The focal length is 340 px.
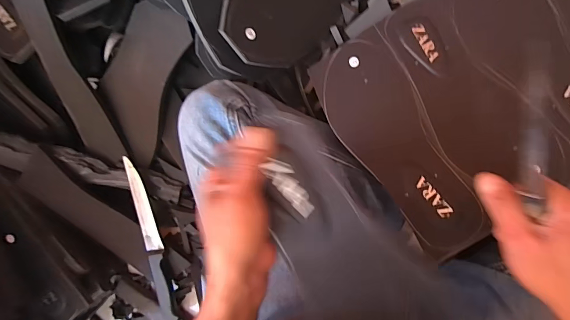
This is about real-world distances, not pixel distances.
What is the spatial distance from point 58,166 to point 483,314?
1.820 feet

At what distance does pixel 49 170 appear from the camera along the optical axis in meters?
0.488

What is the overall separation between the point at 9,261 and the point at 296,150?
426mm

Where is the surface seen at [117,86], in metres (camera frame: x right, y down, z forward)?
(-0.218, -0.097, 0.480)

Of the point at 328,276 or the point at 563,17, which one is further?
the point at 563,17

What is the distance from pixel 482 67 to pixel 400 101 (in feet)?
0.313

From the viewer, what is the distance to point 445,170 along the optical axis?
1.123 ft

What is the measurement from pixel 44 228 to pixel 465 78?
1.844 ft

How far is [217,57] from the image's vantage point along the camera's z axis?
40.0 cm

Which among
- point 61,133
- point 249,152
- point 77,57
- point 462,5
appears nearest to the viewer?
point 249,152

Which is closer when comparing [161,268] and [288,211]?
[288,211]

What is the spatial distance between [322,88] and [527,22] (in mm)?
234

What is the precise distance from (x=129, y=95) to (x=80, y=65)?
0.065m

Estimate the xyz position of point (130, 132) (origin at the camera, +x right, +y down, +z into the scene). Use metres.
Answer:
(-0.211, -0.038, 0.500)

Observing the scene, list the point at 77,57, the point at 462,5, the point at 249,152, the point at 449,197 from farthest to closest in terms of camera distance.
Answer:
the point at 77,57 > the point at 462,5 > the point at 449,197 > the point at 249,152

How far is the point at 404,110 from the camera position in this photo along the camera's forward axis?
0.368m

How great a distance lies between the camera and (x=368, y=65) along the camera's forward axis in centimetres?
39.0

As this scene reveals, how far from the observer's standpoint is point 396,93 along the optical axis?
1.229ft

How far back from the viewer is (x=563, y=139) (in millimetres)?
314

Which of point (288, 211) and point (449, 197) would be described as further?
point (449, 197)

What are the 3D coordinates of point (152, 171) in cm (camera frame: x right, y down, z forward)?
(-18.9, 1.7, 52.1)

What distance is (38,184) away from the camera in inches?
19.33

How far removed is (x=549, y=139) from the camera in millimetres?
318
